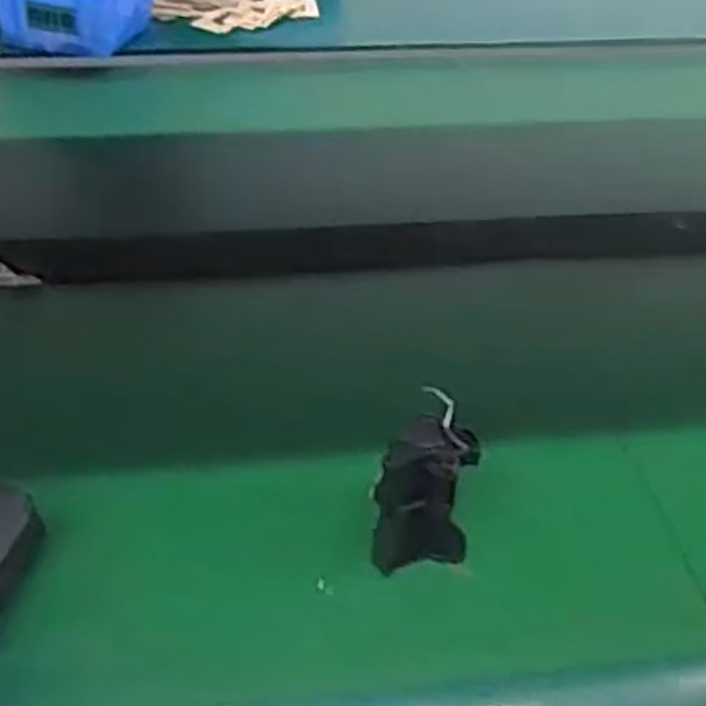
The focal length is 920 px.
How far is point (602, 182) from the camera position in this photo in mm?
1246

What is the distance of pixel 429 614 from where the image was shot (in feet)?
1.463

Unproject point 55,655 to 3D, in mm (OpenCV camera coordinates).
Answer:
(-131, 132, 413)

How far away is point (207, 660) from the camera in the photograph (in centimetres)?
42.5

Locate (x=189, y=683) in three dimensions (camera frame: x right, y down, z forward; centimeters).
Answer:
(-7.3, 14.5, 42.1)

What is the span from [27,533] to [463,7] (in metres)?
0.984

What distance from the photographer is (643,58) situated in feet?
3.912

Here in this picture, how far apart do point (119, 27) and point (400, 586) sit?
25.27 inches

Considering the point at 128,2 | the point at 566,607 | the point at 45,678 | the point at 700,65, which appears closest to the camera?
the point at 45,678

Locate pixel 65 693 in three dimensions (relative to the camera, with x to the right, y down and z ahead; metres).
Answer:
(-0.124, 0.146, 0.409)

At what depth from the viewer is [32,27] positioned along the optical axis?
0.822m

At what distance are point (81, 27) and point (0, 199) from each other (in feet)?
0.964

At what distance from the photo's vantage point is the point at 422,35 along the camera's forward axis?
46.99 inches

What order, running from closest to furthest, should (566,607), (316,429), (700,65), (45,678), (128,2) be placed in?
(45,678), (566,607), (316,429), (128,2), (700,65)

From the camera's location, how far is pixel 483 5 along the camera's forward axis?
3.920 ft

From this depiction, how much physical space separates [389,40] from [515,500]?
85.9 cm

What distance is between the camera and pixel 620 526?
463 millimetres

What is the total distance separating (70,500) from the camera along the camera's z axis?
0.437 m

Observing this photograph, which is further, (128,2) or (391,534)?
(128,2)

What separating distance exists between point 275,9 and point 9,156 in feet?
1.120

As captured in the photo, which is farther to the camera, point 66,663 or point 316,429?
point 316,429

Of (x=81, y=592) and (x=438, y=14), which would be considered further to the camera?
(x=438, y=14)

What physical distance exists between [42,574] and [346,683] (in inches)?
5.74
